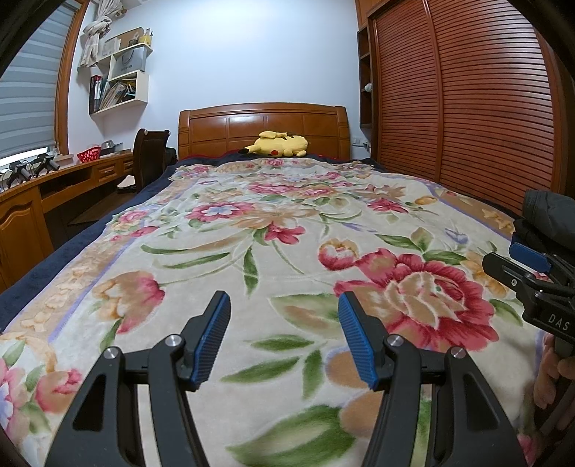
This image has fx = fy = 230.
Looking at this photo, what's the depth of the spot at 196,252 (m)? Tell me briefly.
Close to 0.422 metres.
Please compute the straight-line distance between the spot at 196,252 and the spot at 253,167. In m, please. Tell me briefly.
That's roughly 1.126 metres.
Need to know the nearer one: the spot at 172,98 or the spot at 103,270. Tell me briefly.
The spot at 103,270 is the nearer one.
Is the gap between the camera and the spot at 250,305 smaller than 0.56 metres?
Yes.
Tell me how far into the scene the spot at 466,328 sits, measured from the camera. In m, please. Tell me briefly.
The depth is 0.211 metres.
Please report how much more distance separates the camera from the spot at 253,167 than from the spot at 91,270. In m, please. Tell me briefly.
by 1.102 metres
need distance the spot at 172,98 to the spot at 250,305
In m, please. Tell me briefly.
Looks like 2.055 metres.
